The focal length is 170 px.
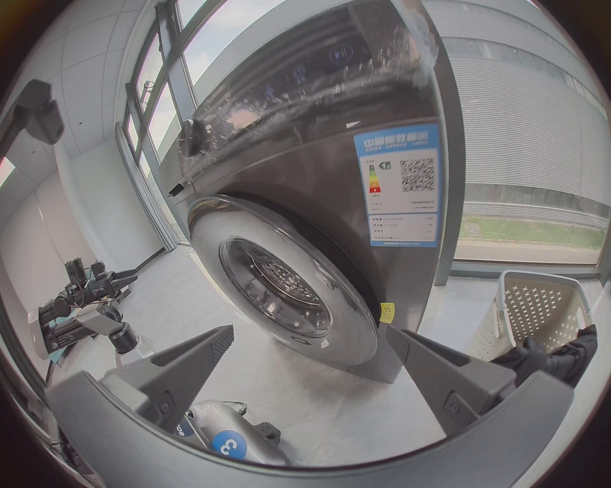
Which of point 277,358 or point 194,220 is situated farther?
point 277,358

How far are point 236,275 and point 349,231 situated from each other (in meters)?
0.370

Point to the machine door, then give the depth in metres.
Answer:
(286, 286), 0.490 metres

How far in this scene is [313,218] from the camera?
0.612ft

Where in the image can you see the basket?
[540, 305]

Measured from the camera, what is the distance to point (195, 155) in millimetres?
211

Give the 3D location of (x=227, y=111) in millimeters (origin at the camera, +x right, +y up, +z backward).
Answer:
(-91, 155, -148)

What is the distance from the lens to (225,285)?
451mm

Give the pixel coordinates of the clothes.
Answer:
[561,359]

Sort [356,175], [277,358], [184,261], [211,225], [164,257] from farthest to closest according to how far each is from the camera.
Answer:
[164,257]
[184,261]
[277,358]
[211,225]
[356,175]

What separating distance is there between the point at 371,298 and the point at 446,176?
16.8cm

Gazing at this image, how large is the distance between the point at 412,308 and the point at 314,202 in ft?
0.616

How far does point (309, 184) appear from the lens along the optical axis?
0.533ft

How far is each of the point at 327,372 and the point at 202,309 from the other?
3.287 feet

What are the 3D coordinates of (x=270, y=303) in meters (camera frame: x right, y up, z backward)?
(-0.107, -0.180, -0.481)

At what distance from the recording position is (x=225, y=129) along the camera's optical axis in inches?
6.36

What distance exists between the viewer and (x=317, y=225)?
19.0 cm

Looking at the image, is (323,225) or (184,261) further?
(184,261)

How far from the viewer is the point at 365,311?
0.170 m

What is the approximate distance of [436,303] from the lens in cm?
61.7
